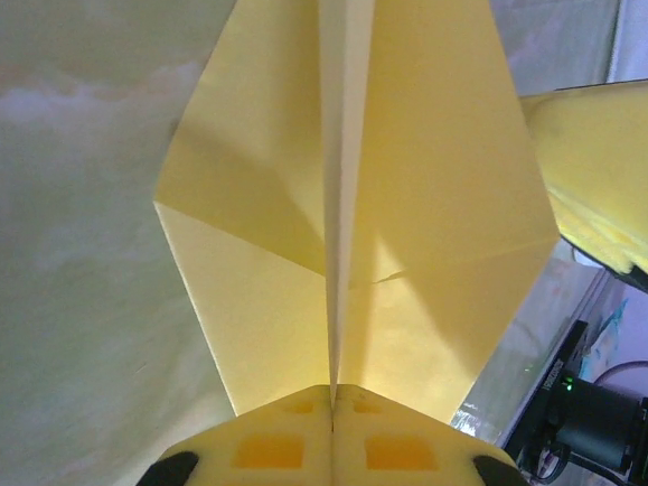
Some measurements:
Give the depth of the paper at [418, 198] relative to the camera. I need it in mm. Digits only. 91
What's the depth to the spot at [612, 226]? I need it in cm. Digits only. 8.8
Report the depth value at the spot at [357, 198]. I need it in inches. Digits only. 3.6
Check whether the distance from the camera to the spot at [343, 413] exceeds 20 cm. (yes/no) No.
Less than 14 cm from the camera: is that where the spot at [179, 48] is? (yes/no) Yes.
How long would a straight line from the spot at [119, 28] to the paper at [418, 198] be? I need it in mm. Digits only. 62
